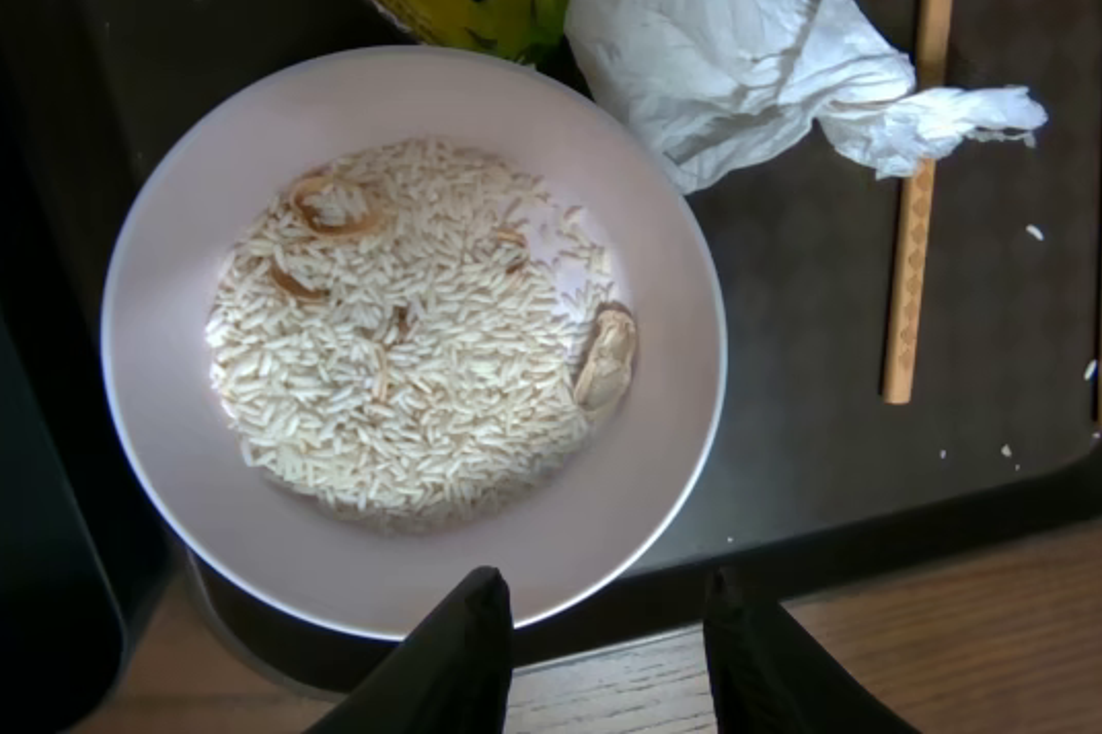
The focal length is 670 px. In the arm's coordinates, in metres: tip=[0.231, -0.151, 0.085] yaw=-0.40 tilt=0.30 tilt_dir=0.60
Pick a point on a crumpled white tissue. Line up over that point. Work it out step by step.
Crumpled white tissue: pixel (739, 77)
Going straight down, the gripper lands at: (544, 431)
Offset right in the image ≈ 0.044 m
Offset up in the image ≈ 0.086 m
Image right, in the arm's axes = (cos(yaw), sin(yaw)) = (cos(-0.40), sin(-0.40)) = (0.921, -0.389)
Image up, in the arm's axes = (-sin(yaw), cos(yaw)) = (0.389, 0.921)
Move = offset right × image right + offset up × image up = 0.044 × (0.921, -0.389) + 0.086 × (0.389, 0.921) = (0.074, 0.062) m
Target = tip + move = (0.231, -0.151) + (0.074, 0.062) = (0.305, -0.089) m
Distance to move = √(0.074² + 0.062²) = 0.097 m
Lined up before the move (within 0.02 m)? 0.097 ≥ 0.02, so no
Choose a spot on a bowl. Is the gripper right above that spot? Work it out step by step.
Bowl: pixel (412, 321)
Going straight down, the gripper lands at: (544, 431)
Offset right in the image ≈ -0.032 m
Offset up in the image ≈ 0.030 m
Image right, in the arm's axes = (cos(yaw), sin(yaw)) = (cos(-0.40), sin(-0.40)) = (0.921, -0.389)
Image up, in the arm's axes = (-sin(yaw), cos(yaw)) = (0.389, 0.921)
Move = offset right × image right + offset up × image up = -0.032 × (0.921, -0.389) + 0.030 × (0.389, 0.921) = (-0.018, 0.040) m
Target = tip + move = (0.231, -0.151) + (-0.018, 0.040) = (0.213, -0.111) m
Distance to move = √((-0.018)² + 0.040²) = 0.044 m
Lined up (within 0.02 m)? 0.044 ≥ 0.02, so no
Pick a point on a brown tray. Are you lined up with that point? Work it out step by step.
Brown tray: pixel (967, 488)
Going straight down, the gripper lands at: (544, 431)
Offset right in the image ≈ 0.134 m
Offset up in the image ≈ -0.027 m
Image right, in the arm's axes = (cos(yaw), sin(yaw)) = (cos(-0.40), sin(-0.40)) = (0.921, -0.389)
Image up, in the arm's axes = (-sin(yaw), cos(yaw)) = (0.389, 0.921)
Move = offset right × image right + offset up × image up = 0.134 × (0.921, -0.389) + (-0.027) × (0.389, 0.921) = (0.113, -0.077) m
Target = tip + move = (0.231, -0.151) + (0.113, -0.077) = (0.344, -0.228) m
Distance to move = √(0.113² + (-0.077)²) = 0.137 m
Lined up (within 0.02 m)? 0.137 ≥ 0.02, so no
